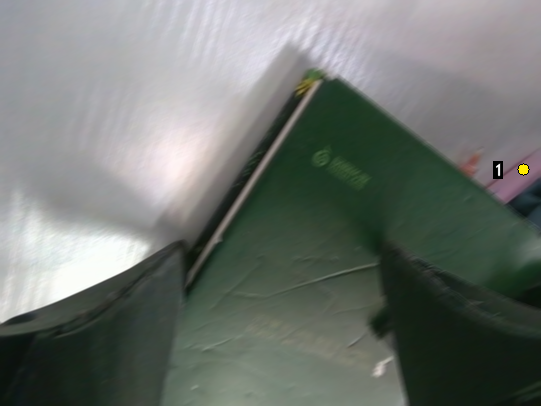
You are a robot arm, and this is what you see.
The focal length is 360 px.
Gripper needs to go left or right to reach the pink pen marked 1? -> Right
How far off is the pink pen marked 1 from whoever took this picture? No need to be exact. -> 28 centimetres
